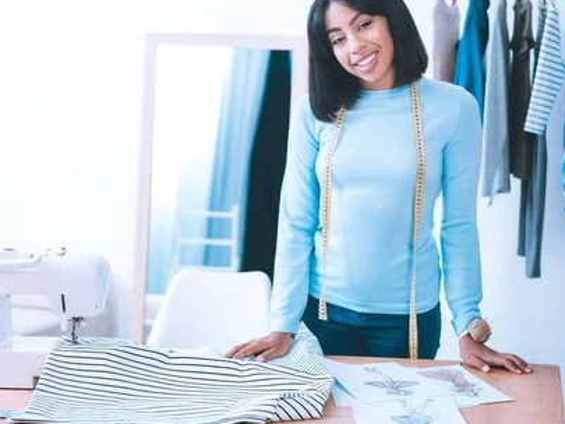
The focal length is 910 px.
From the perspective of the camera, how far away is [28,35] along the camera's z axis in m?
3.96

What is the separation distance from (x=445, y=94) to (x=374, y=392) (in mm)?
668

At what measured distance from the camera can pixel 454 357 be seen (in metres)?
3.52

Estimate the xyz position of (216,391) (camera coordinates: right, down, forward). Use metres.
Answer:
(-0.12, 0.32, 1.67)

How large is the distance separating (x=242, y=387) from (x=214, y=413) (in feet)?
0.39

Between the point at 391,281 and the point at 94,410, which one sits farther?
the point at 391,281

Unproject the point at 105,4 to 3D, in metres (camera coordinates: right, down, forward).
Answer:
(-0.74, -0.87, 3.85)

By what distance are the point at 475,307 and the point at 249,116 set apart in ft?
6.14

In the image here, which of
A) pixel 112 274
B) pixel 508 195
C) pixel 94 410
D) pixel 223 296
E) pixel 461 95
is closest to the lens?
pixel 94 410

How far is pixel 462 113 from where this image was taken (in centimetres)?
194

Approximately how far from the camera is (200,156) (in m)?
3.68

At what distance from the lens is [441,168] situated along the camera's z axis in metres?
1.96

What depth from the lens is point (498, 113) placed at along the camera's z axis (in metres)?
2.92

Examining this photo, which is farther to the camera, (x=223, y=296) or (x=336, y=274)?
(x=223, y=296)

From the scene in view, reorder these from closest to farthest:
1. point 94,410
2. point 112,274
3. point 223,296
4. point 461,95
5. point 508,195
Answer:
point 94,410 → point 461,95 → point 223,296 → point 508,195 → point 112,274

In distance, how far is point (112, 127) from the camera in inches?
154

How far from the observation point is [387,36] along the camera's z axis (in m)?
1.94

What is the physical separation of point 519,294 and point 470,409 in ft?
6.06

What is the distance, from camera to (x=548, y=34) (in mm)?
2851

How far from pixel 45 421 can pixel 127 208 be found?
7.86 feet

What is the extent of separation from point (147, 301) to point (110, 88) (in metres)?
0.91

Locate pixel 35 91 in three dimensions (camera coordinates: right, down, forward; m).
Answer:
(-1.06, -0.52, 3.99)
